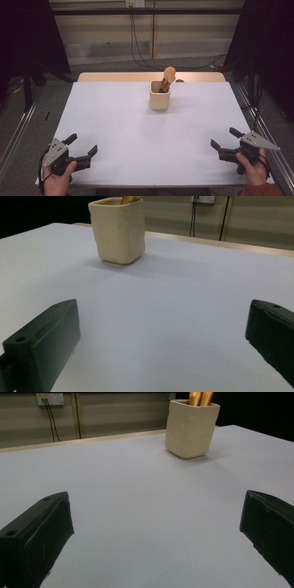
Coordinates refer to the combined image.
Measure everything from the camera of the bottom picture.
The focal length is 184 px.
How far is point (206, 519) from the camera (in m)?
0.241
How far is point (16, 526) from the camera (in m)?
0.063
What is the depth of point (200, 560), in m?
0.189
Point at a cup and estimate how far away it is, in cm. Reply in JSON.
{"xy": [193, 428], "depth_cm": 35.6}
